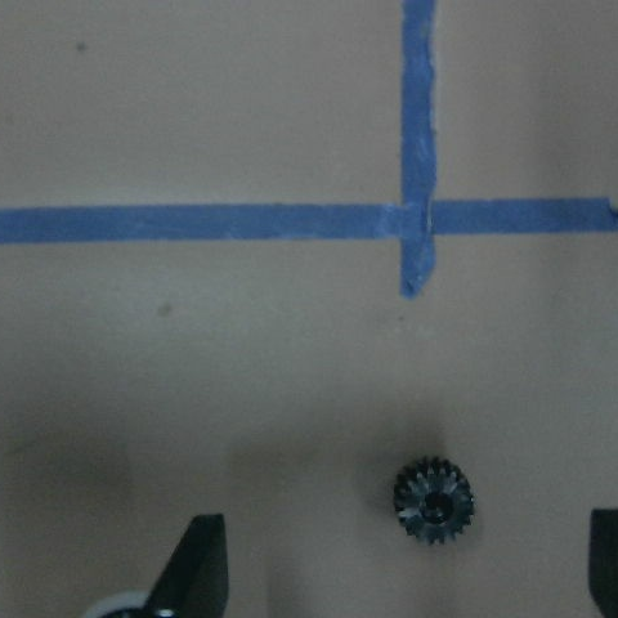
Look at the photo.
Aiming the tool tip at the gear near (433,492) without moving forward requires 0.3 inches right and 0.3 inches up.
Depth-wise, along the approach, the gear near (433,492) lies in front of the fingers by 0.2 inches.
